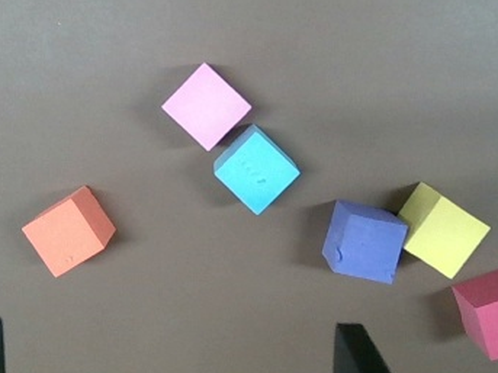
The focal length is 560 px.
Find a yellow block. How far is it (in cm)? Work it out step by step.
Pixel: (443, 235)
Edges: (419, 257), (455, 204)
Apparent size = √((455 - 419)² + (257 - 204)²) = 64 px
Real size ≈ 6.3 cm
Distance = focal length × real size / apparent size = 560 × 6.3 / 64 = 55.1 cm
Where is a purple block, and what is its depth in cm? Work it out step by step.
Pixel: (366, 235)
Edges: (328, 232), (400, 252)
Apparent size = √((400 - 328)² + (252 - 232)²) = 75 px
Real size ≈ 7.2 cm
Distance = focal length × real size / apparent size = 560 × 7.2 / 75 = 53.8 cm
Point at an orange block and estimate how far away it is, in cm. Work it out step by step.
Pixel: (73, 228)
Edges: (38, 253), (103, 211)
Apparent size = √((103 - 38)² + (253 - 211)²) = 77 px
Real size ≈ 7.6 cm
Distance = focal length × real size / apparent size = 560 × 7.6 / 77 = 55.3 cm
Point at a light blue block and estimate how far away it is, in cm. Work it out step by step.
Pixel: (256, 170)
Edges: (230, 145), (280, 194)
Apparent size = √((280 - 230)² + (194 - 145)²) = 70 px
Real size ≈ 6.8 cm
Distance = focal length × real size / apparent size = 560 × 6.8 / 70 = 54.4 cm
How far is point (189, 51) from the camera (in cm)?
58.7
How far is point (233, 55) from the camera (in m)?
0.587
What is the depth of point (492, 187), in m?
0.604
